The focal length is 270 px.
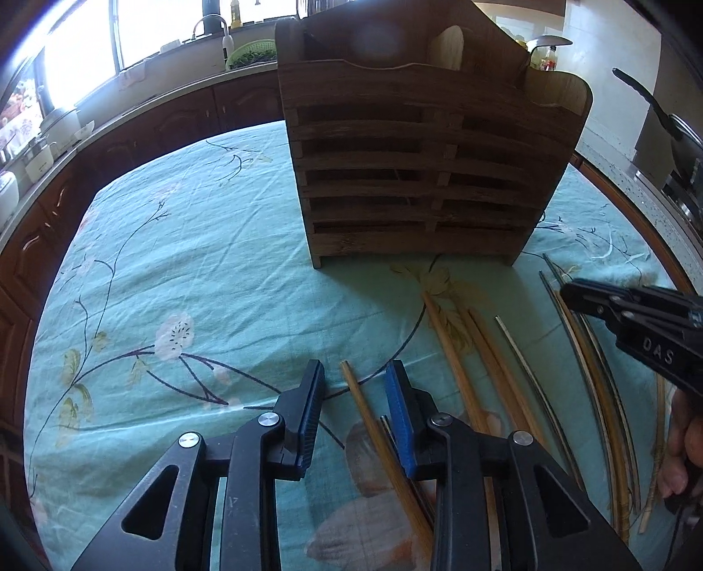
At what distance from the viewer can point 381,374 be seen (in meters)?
0.140

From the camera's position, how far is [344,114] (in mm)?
102

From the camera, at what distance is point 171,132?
2.600 ft

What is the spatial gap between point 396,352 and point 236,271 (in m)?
0.122

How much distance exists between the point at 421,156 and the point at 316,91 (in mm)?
60

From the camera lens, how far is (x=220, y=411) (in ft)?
0.415

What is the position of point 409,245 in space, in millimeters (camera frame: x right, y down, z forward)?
(37, -35, 175)

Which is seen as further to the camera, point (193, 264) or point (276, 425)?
point (193, 264)

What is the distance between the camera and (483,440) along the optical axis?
0.070m

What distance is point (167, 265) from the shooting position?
0.194 metres

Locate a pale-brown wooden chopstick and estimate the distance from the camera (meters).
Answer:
(387,453), 0.116 meters

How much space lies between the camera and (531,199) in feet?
0.458

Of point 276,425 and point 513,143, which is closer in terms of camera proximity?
point 276,425

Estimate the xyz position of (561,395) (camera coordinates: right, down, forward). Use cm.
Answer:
(12.6, 5.7, 12.5)

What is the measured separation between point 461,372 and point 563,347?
80 mm

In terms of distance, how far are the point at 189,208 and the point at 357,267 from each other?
195 mm

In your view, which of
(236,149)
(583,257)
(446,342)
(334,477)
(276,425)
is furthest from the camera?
(236,149)

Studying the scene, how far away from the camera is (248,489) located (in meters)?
0.051
